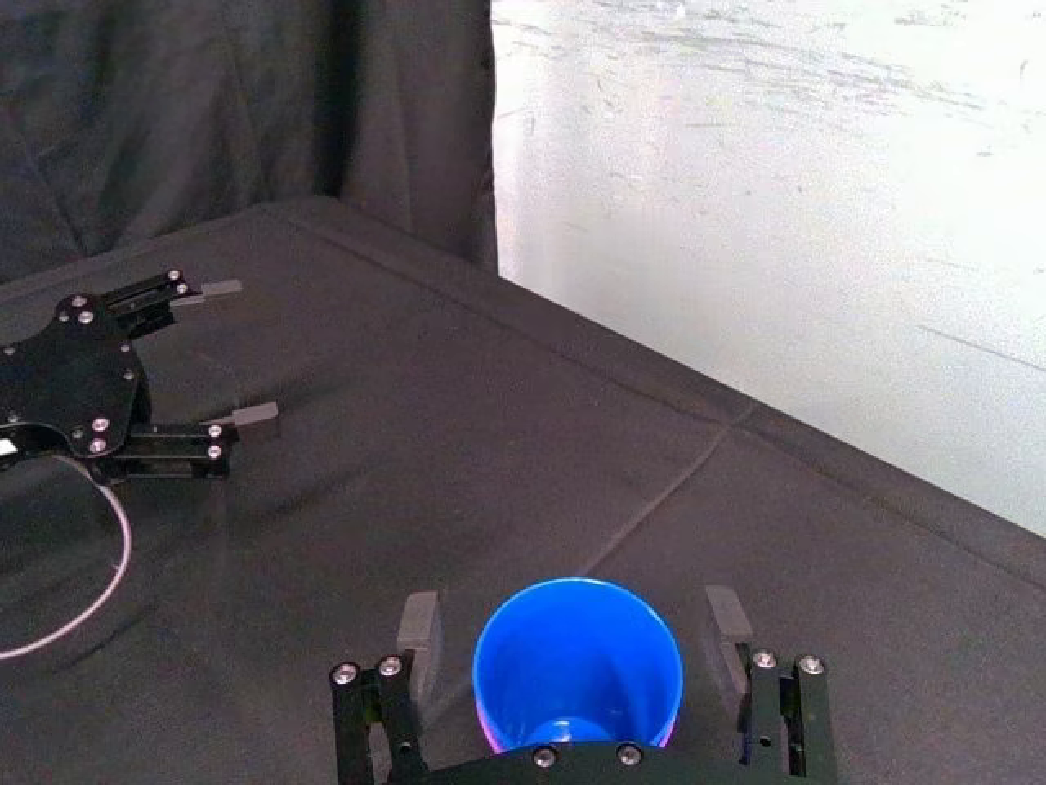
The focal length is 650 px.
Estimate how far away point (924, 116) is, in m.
0.522
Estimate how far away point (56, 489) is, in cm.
38.8
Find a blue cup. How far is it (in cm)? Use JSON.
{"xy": [576, 663], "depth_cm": 24.1}
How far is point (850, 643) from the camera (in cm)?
30.1
